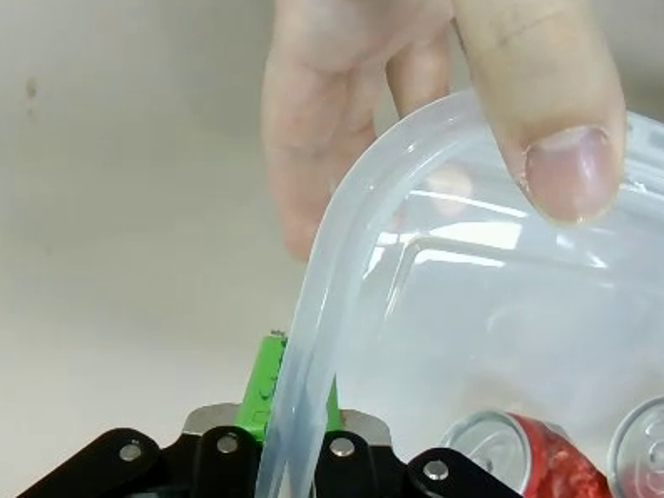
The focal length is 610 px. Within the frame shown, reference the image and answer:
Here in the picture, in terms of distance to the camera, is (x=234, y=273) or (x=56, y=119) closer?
(x=56, y=119)

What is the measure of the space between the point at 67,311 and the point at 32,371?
0.053 m

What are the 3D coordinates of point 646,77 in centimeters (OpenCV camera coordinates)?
(19.4, -10.1, 32.6)

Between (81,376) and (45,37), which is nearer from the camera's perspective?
(45,37)

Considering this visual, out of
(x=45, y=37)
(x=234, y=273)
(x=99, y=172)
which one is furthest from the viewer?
(x=234, y=273)

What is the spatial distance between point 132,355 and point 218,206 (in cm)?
10.8

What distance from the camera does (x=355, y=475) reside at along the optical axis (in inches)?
4.07

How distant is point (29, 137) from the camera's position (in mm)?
289

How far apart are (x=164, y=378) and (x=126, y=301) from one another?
5.7 centimetres

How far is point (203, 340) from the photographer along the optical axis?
13.72 inches

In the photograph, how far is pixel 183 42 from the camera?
0.284 metres

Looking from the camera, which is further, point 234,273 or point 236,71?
point 234,273

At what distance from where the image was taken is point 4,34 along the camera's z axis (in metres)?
0.267

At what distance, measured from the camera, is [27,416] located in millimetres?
354

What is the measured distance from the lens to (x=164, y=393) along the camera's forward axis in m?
0.360

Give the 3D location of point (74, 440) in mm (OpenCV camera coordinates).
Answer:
(-169, 130, 366)

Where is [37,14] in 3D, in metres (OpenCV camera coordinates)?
(-0.147, -0.120, 0.266)

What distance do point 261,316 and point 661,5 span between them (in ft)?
1.005

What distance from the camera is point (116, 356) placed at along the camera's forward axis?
13.59 inches

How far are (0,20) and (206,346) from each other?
0.717 ft

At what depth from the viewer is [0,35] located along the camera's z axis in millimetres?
267

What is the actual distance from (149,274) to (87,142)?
0.268 ft

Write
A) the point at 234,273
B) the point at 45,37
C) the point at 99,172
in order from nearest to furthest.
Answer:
the point at 45,37 → the point at 99,172 → the point at 234,273
